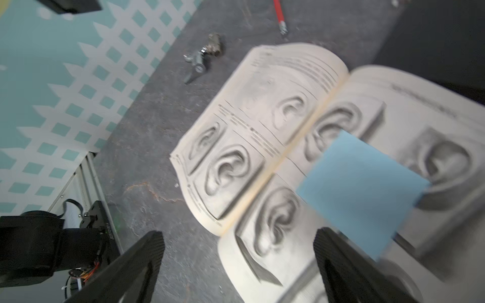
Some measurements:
Is the blue sticky note most distant from the right or left edge of the photo?
Answer: left
If the blue sticky note were pushed directly away from the centre of the photo, which way would it move in the image, left or right?
Answer: right
